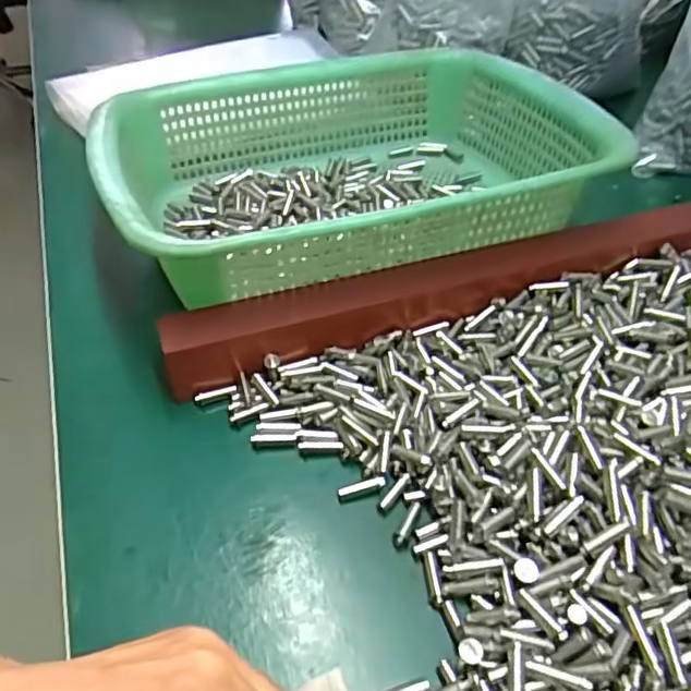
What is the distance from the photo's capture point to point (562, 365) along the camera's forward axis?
315mm

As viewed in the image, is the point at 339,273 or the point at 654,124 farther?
the point at 654,124

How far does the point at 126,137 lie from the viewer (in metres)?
0.41

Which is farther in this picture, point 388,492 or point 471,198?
point 471,198

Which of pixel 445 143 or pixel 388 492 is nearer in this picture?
pixel 388 492

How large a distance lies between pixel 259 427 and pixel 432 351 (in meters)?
0.10

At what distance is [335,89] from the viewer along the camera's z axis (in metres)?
0.47

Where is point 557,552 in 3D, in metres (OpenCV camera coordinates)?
(0.083, 0.081, 0.240)

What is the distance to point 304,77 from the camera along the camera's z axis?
0.46 metres

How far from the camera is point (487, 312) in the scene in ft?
1.14

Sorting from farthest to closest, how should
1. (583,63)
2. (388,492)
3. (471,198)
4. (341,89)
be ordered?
1. (583,63)
2. (341,89)
3. (471,198)
4. (388,492)

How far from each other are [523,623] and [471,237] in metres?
0.20

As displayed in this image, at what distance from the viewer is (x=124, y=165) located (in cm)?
41.1

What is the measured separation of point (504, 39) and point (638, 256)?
28.8 centimetres

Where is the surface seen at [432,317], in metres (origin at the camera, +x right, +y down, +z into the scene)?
(0.049, -0.016, 0.347)

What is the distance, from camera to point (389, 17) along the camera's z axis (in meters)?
0.56

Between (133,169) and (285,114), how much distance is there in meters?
0.12

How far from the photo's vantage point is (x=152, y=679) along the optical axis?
167mm

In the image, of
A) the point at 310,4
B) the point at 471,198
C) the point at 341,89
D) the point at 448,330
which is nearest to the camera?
the point at 471,198

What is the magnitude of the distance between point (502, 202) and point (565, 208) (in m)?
0.05

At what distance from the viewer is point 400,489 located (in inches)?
10.80

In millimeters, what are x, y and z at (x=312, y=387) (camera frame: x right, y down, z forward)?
(-17, 21, 307)

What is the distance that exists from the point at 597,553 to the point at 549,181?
0.19m
